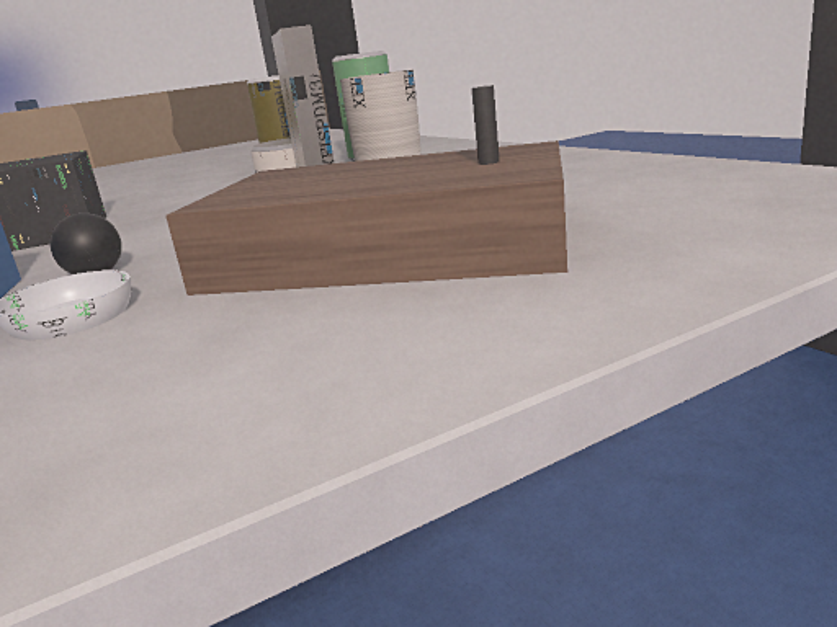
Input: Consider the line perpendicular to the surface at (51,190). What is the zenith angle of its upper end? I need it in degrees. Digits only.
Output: 90
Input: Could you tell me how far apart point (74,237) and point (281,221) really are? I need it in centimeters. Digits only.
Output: 16
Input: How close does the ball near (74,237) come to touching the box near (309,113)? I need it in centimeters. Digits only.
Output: 24
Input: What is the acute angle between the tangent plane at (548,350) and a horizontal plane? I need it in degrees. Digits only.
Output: 0
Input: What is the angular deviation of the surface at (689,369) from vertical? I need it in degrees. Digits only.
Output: 0
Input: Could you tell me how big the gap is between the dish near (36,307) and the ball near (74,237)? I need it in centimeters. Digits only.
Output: 3
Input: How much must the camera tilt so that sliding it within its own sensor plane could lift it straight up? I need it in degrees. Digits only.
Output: 21
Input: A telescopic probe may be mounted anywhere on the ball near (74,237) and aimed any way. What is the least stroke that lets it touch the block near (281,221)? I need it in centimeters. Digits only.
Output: 8
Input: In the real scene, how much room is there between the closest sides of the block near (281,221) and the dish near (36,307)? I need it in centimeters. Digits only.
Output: 3
